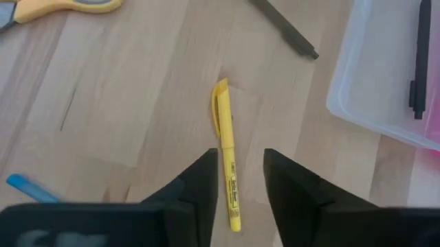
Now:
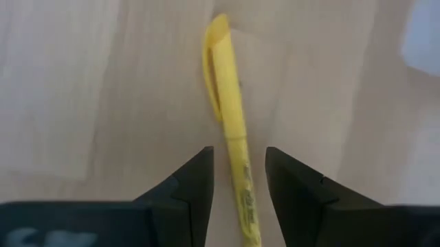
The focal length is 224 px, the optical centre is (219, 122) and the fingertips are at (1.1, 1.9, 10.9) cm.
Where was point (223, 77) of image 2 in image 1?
[222, 112]
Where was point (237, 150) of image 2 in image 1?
[228, 155]
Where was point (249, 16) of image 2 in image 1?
[240, 79]
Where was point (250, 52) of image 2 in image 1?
[239, 99]
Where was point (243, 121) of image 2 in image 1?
[232, 138]
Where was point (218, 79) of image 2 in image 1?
[219, 113]
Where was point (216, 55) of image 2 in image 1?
[219, 100]
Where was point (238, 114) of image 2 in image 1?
[230, 134]
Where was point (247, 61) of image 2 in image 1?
[237, 104]
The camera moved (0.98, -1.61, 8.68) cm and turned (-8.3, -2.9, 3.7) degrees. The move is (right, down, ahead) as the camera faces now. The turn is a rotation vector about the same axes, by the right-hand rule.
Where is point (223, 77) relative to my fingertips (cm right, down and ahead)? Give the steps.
Match in image 1: (222, 112)
Lens distortion: small, but the parallax is too slight for a reliable depth
Estimated depth ≈ 11.2 cm
Right of the camera = (x - centre x) · depth / focal length = (223 - 219) · 11.2 / 224 = 0.2 cm
Down from the camera = (y - centre y) · depth / focal length = (77 - 122) · 11.2 / 224 = -2.2 cm
Offset = (right, down, depth) - fingertips = (0.2, -2.2, 11.2) - (1.1, 1.9, 10.9) = (-0.9, -4.1, 0.3) cm
Would closing now pinch that exact spot? no
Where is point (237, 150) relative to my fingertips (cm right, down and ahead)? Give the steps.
Match in image 1: (228, 155)
Lens distortion: small
Corrected for the turn = (228, 155) rotated by (8.3, 2.9, -3.7) degrees = (240, 121)
Parallax in y = 121 - 150 = -29 px
Pixels from centre = 121 - 122 = -1 px
Depth = (focal length · move down - pixels from centre · move ahead) / parallax = (224 · (-1.61) - (-1) · 8.68) / (-29) = (-360.64 - (-8.68)) / (-29) = -351.96 / (-29) = 12.1 cm
Right of the camera = (x - centre x) · depth / focal length = (237 - 219) · 12.1 / 224 = 1.0 cm
Down from the camera = (y - centre y) · depth / focal length = (150 - 122) · 12.1 / 224 = 1.5 cm
Offset = (right, down, depth) - fingertips = (1.0, 1.5, 12.1) - (1.1, 1.9, 10.9) = (-0.1, -0.4, 1.2) cm
Would closing now pinch that exact spot? maybe
